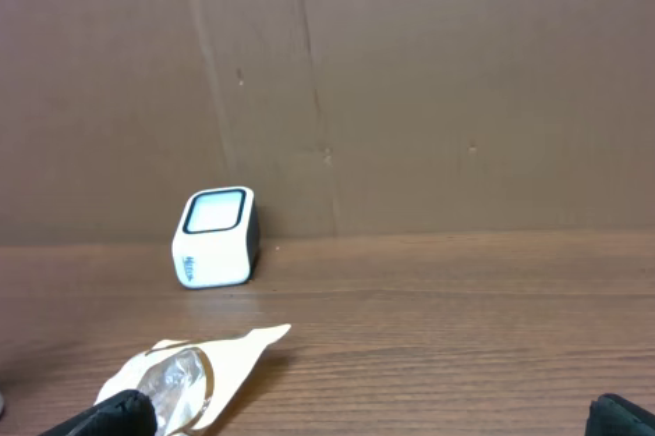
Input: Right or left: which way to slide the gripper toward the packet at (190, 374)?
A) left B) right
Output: A)
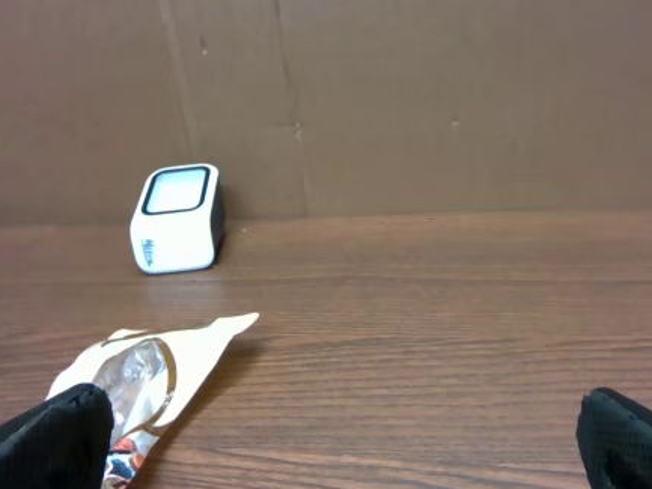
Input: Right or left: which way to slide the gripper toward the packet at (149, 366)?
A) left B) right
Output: A)
